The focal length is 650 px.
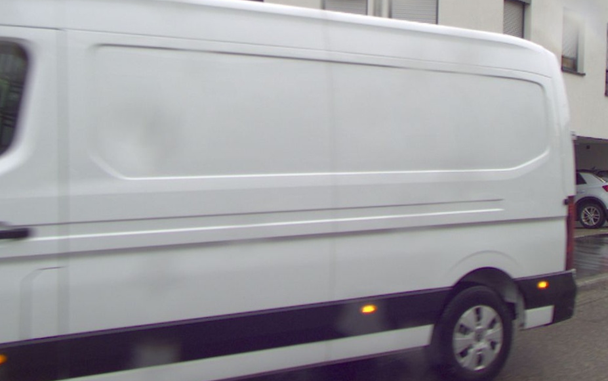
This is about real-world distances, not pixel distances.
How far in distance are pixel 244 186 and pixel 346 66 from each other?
102 centimetres

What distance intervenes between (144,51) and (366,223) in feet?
5.39

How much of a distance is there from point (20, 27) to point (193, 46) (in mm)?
876

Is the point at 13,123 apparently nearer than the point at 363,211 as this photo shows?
Yes

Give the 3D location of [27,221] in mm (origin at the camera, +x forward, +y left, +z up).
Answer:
(3153, 1335, -144)

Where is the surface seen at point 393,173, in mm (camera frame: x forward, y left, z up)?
(4146, -569, 102)

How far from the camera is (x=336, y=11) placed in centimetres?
406

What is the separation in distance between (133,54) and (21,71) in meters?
0.57

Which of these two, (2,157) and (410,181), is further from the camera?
(410,181)

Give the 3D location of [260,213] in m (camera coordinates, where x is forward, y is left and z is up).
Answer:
(3.73, 0.25, -0.13)

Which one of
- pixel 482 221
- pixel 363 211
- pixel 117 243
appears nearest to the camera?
pixel 117 243

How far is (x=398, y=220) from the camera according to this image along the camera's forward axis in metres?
4.16

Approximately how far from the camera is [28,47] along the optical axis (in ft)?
10.6

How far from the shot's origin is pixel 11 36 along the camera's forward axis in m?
3.18

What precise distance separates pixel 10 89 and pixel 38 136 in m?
0.33

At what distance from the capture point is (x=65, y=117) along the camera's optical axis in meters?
3.26

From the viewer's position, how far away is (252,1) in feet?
12.5

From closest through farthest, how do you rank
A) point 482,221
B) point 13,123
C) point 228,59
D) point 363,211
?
point 13,123 → point 228,59 → point 363,211 → point 482,221

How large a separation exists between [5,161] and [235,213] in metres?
1.20

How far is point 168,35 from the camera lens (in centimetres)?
352

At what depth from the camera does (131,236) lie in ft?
11.1

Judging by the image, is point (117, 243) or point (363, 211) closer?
point (117, 243)

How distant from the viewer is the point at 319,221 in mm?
3898
